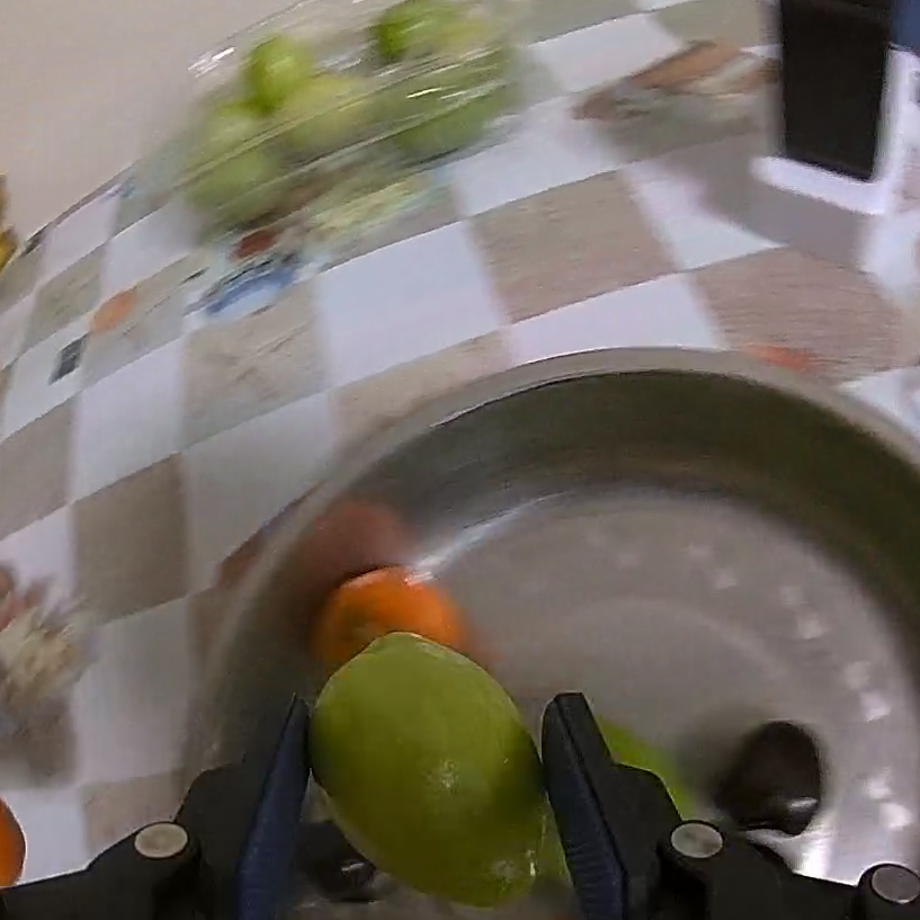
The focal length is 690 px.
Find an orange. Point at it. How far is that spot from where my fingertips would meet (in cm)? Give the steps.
Where the fingertips would meet: pixel (424, 725), depth ≈ 12.9 cm
Orange: pixel (387, 601), depth ≈ 17.9 cm
Ahead = object depth − fingertip depth = 17.9 − 12.9 = 5.0 cm
Right of the fingertips ≈ -0.9 cm
Down from the fingertips ≈ -1.9 cm
Total distance = √(ahead² + right² + down²) = √(5.0² + (-0.9)² + (-1.9)²) = 5.4 cm
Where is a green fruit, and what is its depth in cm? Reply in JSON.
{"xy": [425, 764], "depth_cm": 10.9}
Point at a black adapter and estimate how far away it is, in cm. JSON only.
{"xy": [845, 57], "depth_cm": 13.1}
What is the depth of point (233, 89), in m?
0.310
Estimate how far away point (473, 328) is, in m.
0.237
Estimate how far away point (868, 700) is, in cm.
15.1
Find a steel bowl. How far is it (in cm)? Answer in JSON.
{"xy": [713, 545], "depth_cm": 18.1}
